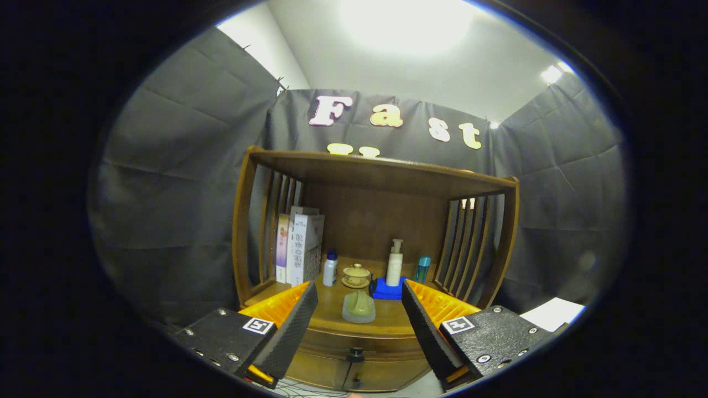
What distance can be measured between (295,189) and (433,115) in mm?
1127

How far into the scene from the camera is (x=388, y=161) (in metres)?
0.291

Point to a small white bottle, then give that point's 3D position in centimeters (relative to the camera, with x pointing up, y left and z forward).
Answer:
(330,268), at (-20.7, 8.4, 49.4)

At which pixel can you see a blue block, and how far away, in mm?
(387, 290), 475 mm

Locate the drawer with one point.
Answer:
[359,344]

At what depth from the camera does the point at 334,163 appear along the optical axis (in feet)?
1.060

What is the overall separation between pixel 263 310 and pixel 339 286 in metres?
0.482

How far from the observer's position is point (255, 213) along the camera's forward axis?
0.892 metres

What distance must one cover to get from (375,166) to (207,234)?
91.4cm

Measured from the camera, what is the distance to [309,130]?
1056 millimetres

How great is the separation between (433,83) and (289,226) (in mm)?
2427

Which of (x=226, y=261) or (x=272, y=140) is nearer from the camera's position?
(x=226, y=261)

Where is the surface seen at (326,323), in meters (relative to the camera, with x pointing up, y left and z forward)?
(-0.289, 0.071, 0.306)

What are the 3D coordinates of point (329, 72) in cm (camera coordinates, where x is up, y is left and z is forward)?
(211.4, 41.3, 180.1)

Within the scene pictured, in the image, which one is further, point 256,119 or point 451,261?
point 256,119

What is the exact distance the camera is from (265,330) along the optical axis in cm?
5.7

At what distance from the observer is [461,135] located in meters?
1.045

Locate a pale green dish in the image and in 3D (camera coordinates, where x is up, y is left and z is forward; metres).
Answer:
(359, 308), at (-0.254, 0.000, 0.336)

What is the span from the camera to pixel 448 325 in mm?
62

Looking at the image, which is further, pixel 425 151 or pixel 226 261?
pixel 425 151

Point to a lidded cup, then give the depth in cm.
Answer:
[357,275], 49.9 cm

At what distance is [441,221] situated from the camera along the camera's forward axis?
1.998ft

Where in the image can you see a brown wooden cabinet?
[376,182]
